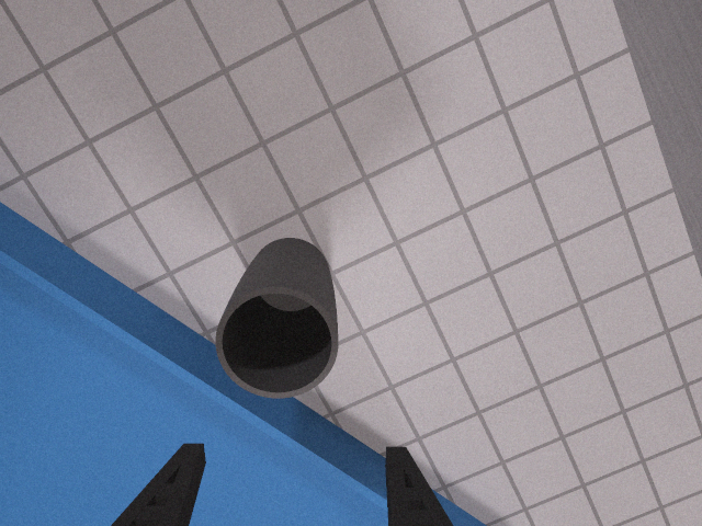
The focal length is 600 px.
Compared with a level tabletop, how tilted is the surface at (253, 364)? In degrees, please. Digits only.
89
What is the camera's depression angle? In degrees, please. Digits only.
72
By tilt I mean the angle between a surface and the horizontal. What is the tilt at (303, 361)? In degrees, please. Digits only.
89
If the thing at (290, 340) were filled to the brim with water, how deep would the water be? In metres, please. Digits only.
0.051
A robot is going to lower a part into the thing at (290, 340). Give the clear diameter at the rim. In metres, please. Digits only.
0.028
